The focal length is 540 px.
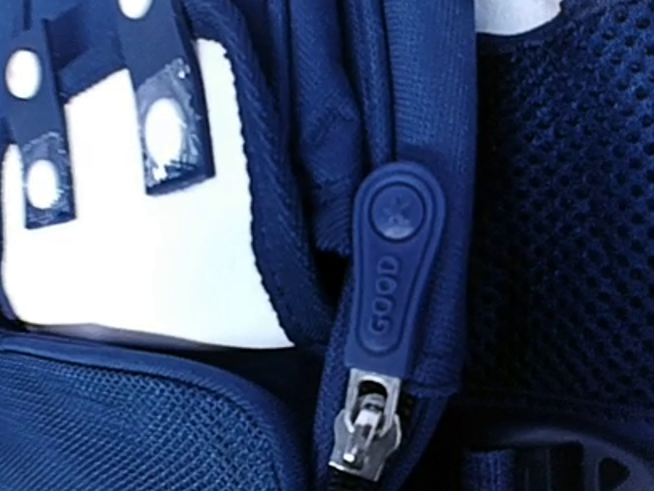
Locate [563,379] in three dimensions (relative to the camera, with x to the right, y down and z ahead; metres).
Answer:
(0.043, 0.024, 0.090)

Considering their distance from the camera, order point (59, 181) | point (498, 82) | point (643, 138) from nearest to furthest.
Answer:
point (643, 138) < point (498, 82) < point (59, 181)

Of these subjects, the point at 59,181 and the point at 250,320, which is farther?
the point at 59,181

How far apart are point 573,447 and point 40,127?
0.151 m

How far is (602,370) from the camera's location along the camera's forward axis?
0.085m

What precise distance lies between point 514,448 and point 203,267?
0.222 ft

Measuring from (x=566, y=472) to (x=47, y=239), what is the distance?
0.451ft

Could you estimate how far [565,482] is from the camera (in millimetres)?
84

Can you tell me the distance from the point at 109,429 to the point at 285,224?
6.4 cm

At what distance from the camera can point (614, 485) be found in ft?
0.262

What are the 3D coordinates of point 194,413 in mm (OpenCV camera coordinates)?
(-25, 32, 99)

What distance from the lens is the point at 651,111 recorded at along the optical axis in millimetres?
78

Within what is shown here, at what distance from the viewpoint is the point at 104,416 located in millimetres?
112

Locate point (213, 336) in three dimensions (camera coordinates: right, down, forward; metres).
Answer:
(-0.023, 0.018, 0.106)

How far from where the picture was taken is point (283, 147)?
9.2 centimetres

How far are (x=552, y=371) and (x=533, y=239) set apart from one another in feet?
0.081

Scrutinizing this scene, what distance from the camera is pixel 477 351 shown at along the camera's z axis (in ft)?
0.330

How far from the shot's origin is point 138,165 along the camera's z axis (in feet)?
0.374

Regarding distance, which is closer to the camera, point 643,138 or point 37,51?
point 643,138

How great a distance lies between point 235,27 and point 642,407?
0.100 meters

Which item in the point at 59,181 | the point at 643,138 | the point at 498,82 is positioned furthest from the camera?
the point at 59,181

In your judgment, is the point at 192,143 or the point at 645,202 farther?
the point at 192,143

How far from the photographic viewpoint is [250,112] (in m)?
0.093
